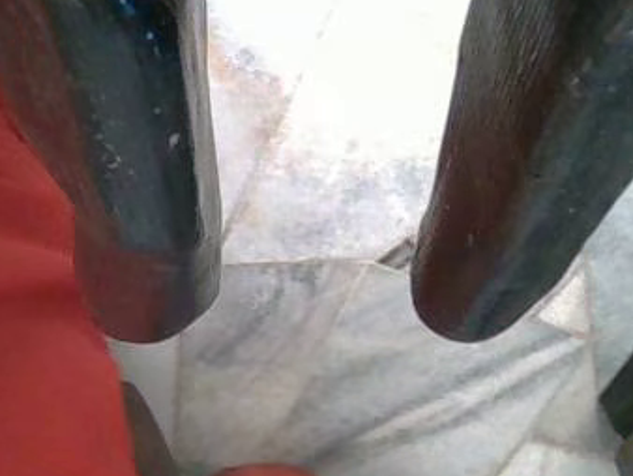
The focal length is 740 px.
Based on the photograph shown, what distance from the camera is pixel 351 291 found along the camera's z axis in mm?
733

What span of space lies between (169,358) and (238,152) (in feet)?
0.72

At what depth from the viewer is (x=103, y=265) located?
0.08 m

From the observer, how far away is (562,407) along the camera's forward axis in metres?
0.86

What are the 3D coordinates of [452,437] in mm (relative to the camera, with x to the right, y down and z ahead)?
(154, 229, 841)

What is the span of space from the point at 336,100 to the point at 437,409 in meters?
0.37

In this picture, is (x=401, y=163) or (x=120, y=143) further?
(x=401, y=163)

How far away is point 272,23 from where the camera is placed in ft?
2.00

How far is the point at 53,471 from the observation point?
0.26 m

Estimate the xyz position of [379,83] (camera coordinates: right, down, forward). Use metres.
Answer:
(0.052, -0.129, 0.650)

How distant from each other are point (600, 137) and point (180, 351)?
68.6cm

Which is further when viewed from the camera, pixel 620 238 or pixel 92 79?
pixel 620 238

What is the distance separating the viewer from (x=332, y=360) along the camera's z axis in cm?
76.2

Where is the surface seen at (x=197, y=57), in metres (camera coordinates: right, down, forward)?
(-0.010, -0.016, 0.066)

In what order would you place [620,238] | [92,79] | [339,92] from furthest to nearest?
[620,238] → [339,92] → [92,79]

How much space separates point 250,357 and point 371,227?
17.8cm

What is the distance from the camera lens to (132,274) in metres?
0.08

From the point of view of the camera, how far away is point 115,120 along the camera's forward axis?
5.9 cm

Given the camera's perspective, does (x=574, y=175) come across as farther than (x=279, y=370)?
No

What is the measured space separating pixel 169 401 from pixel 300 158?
0.28 m

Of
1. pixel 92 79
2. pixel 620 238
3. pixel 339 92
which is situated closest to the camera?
pixel 92 79

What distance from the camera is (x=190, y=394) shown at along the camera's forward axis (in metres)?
0.74

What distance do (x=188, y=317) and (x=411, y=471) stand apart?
0.81 m
